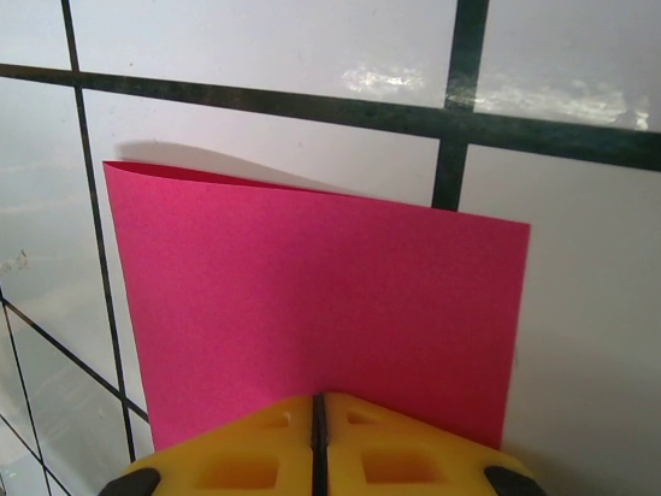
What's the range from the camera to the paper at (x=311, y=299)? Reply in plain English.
The camera sees the paper at (x=311, y=299) at a depth of 8.5 centimeters.
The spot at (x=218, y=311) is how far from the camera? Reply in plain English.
Seen from the camera, the spot at (x=218, y=311) lies at a depth of 10.1 centimeters.
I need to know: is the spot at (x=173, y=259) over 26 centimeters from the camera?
no
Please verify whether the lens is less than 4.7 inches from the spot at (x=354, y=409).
yes
